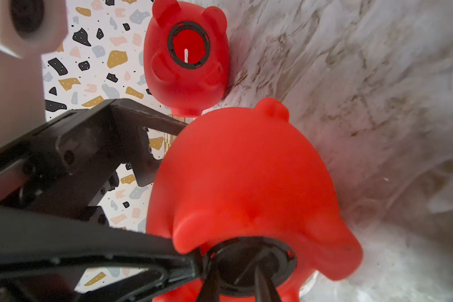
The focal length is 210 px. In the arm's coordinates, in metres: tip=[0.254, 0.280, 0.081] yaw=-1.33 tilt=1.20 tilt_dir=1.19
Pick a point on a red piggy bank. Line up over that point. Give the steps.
Red piggy bank: pixel (185, 57)
Spot straight below the gripper: (238, 278)
Offset right in the image ≈ -0.130 m
Offset up in the image ≈ 0.167 m
Image right, in the arm's axes = (cos(yaw), sin(yaw)) = (cos(-1.33), sin(-1.33)) = (0.238, -0.971)
Image up, in the arm's axes = (-sin(yaw), cos(yaw)) = (0.971, 0.238)
Move = offset right × image right + offset up × image up = -0.130 × (0.238, -0.971) + 0.167 × (0.971, 0.238) = (0.131, 0.166) m
Goal = tip + move = (0.254, 0.280) + (0.131, 0.166) = (0.385, 0.446) m
Distance to move = √(0.131² + 0.166²) = 0.211 m
Lined up before moving (within 0.02 m)? 0.211 ≥ 0.02, so no
